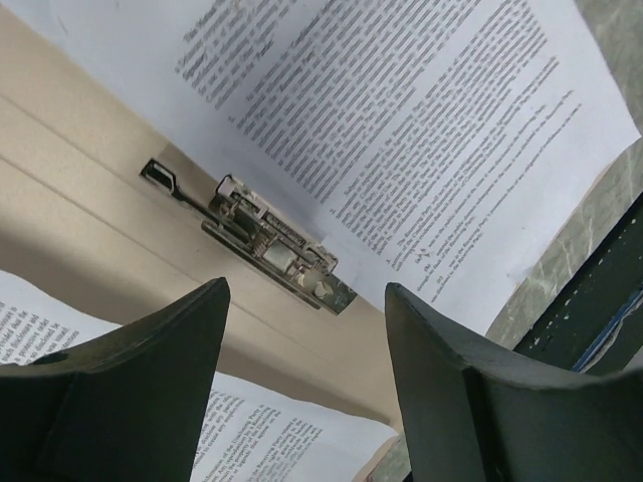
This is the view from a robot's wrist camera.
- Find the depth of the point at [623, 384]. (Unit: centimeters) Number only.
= 3.8
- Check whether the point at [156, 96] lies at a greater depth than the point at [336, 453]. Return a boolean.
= False
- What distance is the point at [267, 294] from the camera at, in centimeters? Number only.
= 21.2
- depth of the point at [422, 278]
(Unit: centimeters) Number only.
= 24.4
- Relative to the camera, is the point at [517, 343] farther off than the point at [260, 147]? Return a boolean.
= True
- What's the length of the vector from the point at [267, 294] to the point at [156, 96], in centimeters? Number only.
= 11.0
